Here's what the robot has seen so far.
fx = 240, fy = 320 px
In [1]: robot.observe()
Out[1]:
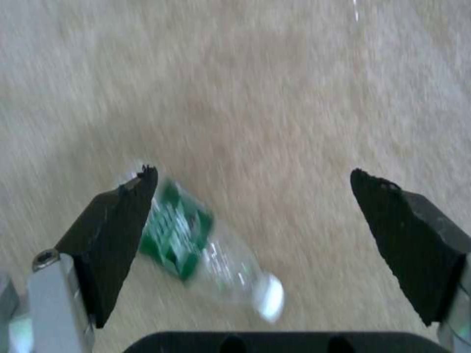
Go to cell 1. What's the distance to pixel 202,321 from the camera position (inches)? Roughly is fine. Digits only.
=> 9
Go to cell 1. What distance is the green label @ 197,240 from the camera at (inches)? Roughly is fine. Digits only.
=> 9
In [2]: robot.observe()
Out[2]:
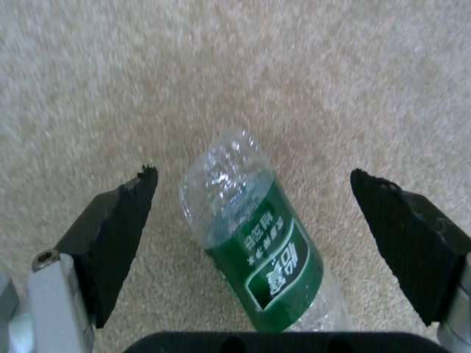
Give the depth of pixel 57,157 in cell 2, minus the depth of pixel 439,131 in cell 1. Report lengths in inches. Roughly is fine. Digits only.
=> -8
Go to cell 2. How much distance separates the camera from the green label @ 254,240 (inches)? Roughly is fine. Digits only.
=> 5
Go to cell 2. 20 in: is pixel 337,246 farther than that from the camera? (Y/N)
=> N
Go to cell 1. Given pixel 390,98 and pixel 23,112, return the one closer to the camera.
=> pixel 23,112
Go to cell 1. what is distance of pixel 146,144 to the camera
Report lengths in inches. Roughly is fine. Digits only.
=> 10
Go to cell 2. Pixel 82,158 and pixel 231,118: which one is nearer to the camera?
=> pixel 82,158
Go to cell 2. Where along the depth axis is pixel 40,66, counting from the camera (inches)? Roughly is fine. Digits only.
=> 7
